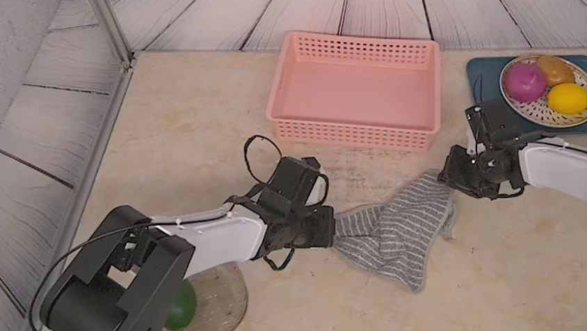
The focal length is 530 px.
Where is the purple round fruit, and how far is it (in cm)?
(523, 81), 108.9 cm
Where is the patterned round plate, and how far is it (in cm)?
(548, 118), 109.5 cm
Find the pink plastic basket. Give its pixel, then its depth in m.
(382, 81), 1.180 m
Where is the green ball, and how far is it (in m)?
(179, 316), 0.802 m
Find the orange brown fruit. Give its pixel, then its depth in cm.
(556, 70), 111.5 cm
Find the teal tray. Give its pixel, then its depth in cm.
(484, 74), 117.6 cm
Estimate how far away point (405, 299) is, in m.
0.87
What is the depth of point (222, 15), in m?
1.20
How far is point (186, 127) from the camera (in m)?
1.11
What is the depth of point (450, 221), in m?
0.94
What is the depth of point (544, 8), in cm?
118.4
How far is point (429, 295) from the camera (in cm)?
87.9
